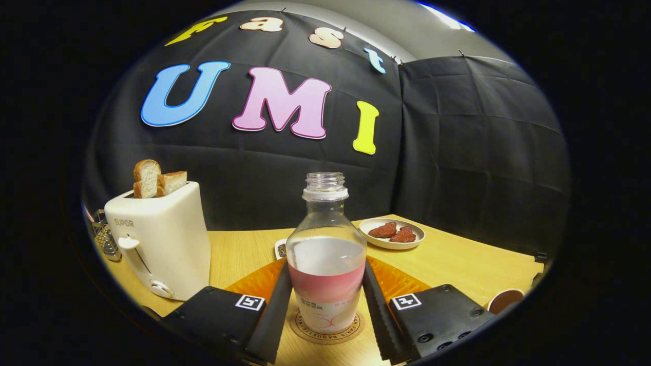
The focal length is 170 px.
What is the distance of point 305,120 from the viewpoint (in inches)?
22.17

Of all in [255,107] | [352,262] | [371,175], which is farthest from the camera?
[371,175]

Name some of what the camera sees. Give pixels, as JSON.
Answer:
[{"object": "matt cork-like coaster", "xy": [327, 338]}]

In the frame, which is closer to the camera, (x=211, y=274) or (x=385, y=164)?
(x=211, y=274)

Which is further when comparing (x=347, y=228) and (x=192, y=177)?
(x=192, y=177)

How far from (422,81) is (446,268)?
4.529 ft

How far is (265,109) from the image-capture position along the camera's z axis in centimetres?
47.1

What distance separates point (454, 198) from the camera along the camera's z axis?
30.99 inches

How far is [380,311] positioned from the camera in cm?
5.9

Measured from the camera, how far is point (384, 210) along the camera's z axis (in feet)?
3.120

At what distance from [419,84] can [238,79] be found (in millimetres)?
1226

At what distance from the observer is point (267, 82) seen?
0.454 m

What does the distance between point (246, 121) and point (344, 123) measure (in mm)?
405

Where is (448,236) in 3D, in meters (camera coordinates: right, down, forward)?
(0.424, 0.206, 0.436)

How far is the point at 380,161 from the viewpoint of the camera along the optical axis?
0.869 meters

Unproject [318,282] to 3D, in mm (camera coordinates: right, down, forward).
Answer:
(-6, 75, 93)

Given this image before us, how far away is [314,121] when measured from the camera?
1.930 ft

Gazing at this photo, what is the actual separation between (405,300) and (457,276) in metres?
0.300
